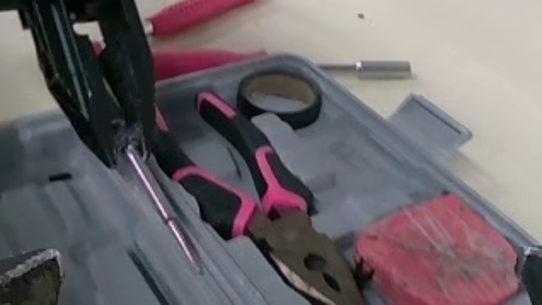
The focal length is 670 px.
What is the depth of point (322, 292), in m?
0.249
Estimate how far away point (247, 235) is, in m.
0.272
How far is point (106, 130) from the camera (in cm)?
26.2
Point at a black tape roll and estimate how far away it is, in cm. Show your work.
Position in the image: (288, 86)
Edge pixels: (239, 87), (321, 107)
Apparent size = sqrt((321 - 239)^2 + (107 - 87)^2) = 84 px
Real size: about 4.4 cm
Distance = focal length * real size / apparent size = 670 * 4.4 / 84 = 35.1 cm
